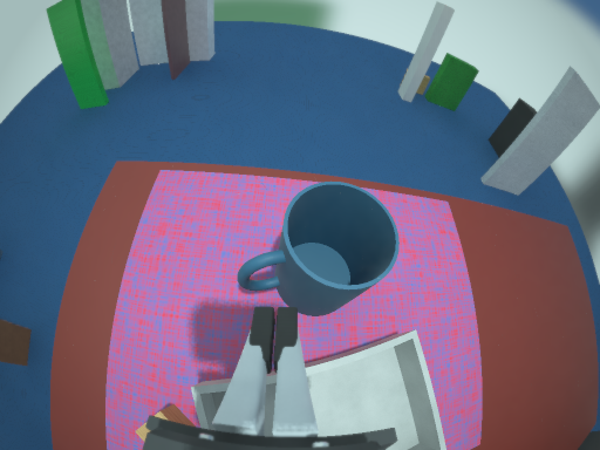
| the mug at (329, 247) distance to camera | 28.1cm |
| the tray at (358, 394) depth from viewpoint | 20.2cm |
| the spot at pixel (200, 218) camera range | 27.9cm |
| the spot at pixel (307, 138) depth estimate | 159.6cm |
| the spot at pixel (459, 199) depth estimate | 37.0cm |
